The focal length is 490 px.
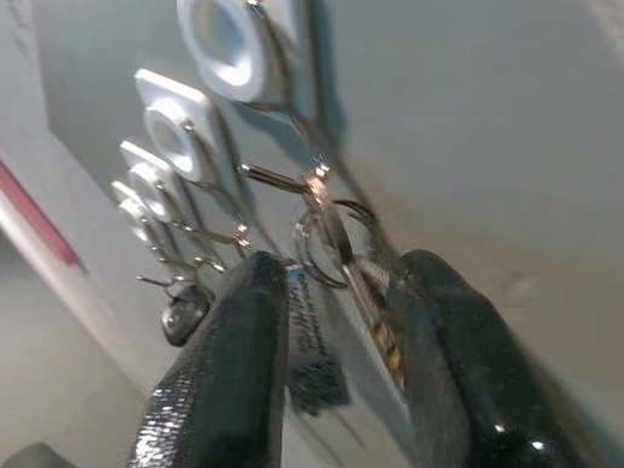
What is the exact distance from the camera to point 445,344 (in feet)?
0.229

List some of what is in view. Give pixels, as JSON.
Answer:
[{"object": "key ring", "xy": [321, 244]}]

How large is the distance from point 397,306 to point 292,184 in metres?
0.040

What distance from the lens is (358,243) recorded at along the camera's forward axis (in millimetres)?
130

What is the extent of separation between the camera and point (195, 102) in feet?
0.458

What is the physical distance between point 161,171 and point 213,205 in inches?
1.09

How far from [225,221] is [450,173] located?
0.114 metres

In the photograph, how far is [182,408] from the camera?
60 mm

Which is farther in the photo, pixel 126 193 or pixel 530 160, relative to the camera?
pixel 126 193

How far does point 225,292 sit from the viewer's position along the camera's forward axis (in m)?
0.081

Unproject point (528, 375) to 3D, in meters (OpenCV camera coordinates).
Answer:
(0.029, 0.019, 0.065)

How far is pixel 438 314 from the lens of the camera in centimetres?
7.5

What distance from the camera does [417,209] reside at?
0.102 m

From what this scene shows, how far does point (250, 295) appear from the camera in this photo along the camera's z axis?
77 mm

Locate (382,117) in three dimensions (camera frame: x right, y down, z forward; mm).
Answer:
(13, -22, 93)

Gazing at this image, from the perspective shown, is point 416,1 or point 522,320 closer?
point 416,1

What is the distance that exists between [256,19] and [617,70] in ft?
0.202

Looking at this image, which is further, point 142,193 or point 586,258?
point 142,193
